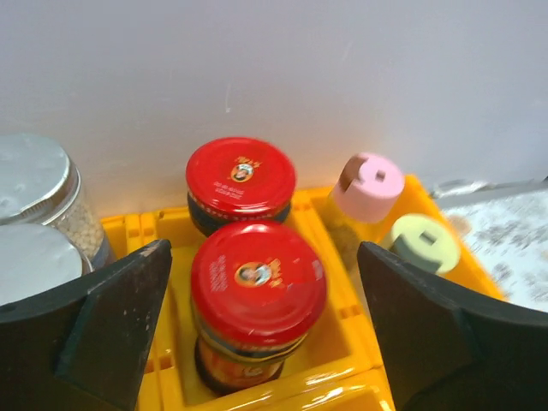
The scene depth at the surface at x=532, y=177 is 19.2 in.
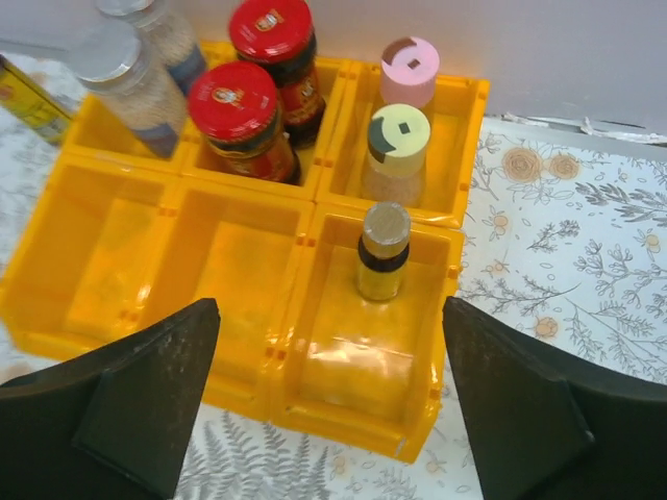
The scene depth at the surface at x=163, y=144 is 14.6 in.
